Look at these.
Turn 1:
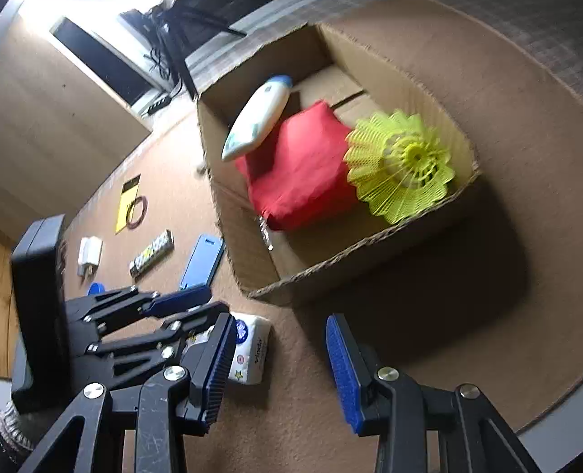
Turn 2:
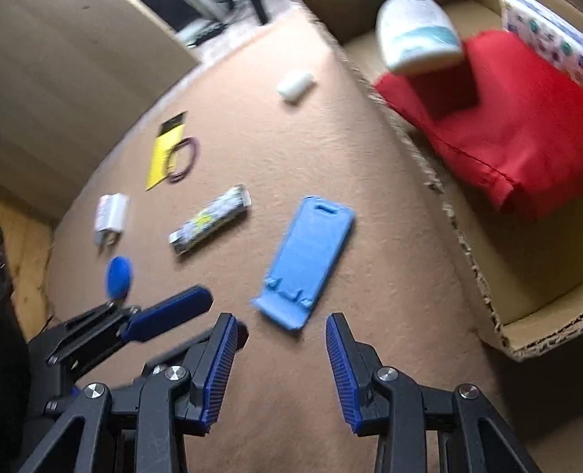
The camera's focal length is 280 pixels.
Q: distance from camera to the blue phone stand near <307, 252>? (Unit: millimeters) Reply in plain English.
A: The camera is 166mm from the blue phone stand near <307, 252>.
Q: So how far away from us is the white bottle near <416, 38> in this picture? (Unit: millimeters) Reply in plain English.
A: About 91mm.
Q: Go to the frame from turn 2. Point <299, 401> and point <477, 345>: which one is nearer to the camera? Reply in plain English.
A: The closer one is point <477, 345>.
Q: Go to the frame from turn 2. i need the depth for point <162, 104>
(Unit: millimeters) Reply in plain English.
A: Close to 363mm.
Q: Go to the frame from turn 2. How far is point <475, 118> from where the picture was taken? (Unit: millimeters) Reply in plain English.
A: Depth: 93mm.
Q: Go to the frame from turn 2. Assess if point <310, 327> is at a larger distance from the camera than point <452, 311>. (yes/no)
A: yes
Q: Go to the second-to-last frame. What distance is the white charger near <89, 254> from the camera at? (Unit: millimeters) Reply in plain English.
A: I'd estimate 376mm.
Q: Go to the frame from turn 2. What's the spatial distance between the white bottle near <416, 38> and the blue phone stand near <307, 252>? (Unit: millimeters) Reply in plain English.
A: Roughly 132mm.
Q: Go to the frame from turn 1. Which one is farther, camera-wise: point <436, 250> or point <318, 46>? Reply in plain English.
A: It's point <318, 46>.
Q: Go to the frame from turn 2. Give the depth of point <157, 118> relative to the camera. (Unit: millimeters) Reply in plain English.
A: That's 345mm.
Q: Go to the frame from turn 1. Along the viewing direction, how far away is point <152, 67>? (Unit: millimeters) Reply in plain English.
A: I'd estimate 419mm.
